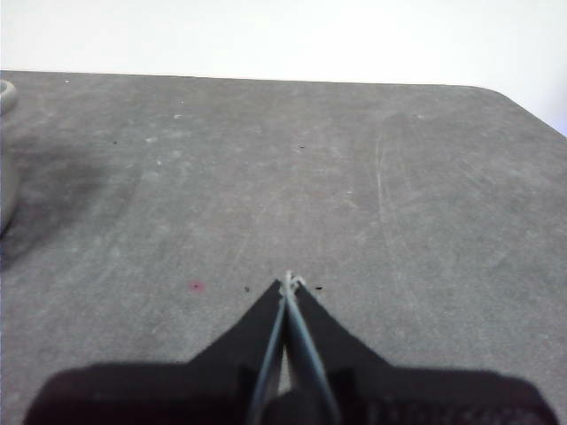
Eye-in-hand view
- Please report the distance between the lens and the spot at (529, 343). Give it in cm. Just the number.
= 26.4
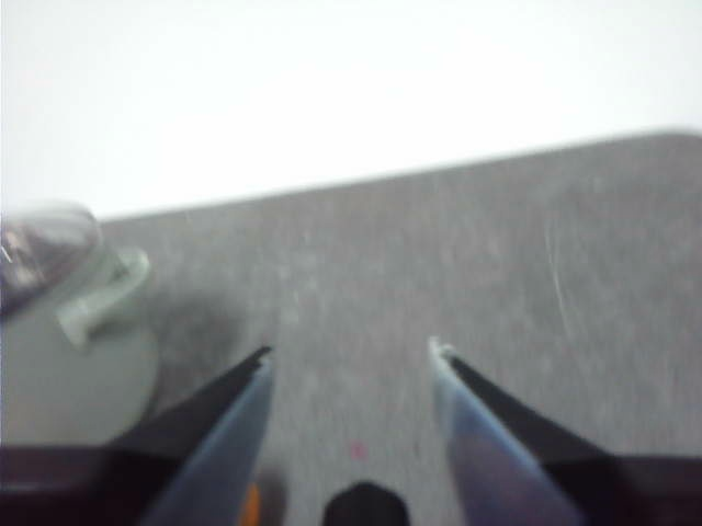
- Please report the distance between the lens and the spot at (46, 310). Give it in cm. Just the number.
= 27.7
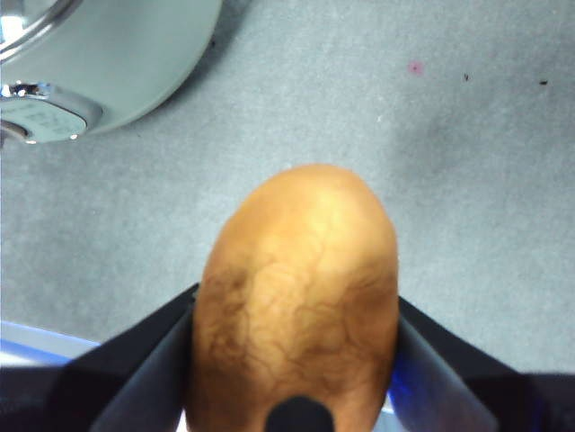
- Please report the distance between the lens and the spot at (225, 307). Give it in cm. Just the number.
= 9.0
